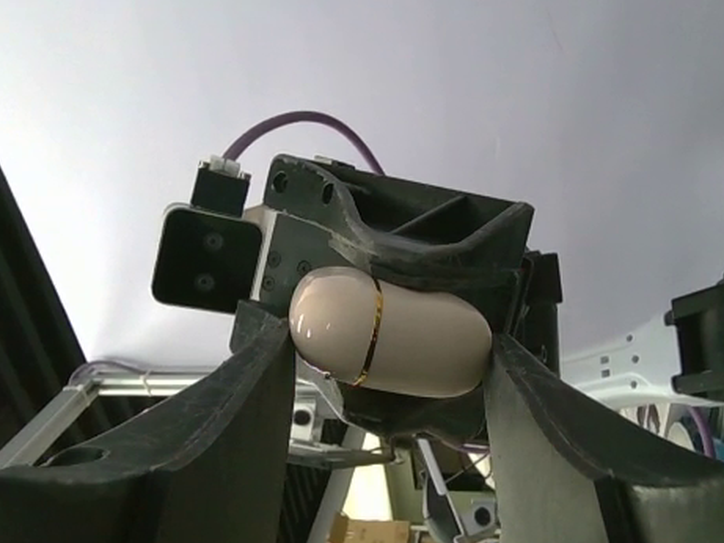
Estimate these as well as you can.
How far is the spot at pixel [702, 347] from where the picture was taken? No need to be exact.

381 millimetres.

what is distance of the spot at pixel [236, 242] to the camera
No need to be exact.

267 millimetres.

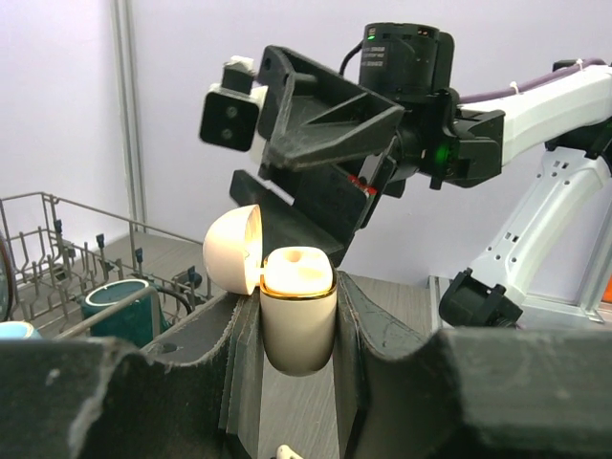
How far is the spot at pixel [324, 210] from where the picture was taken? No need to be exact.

242 millimetres.

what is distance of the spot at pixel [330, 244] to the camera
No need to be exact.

232 millimetres.

